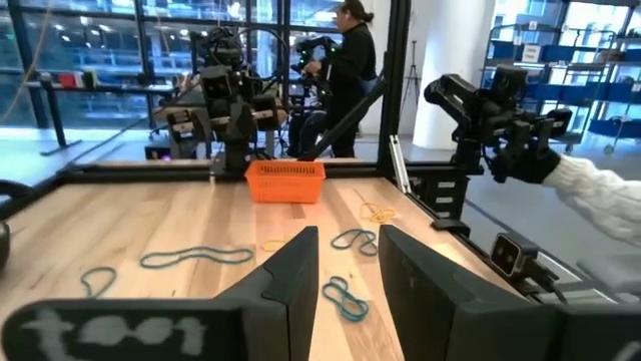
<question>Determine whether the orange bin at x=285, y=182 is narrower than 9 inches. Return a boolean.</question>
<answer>True</answer>
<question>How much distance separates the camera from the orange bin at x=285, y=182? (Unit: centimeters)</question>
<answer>62.2</answer>
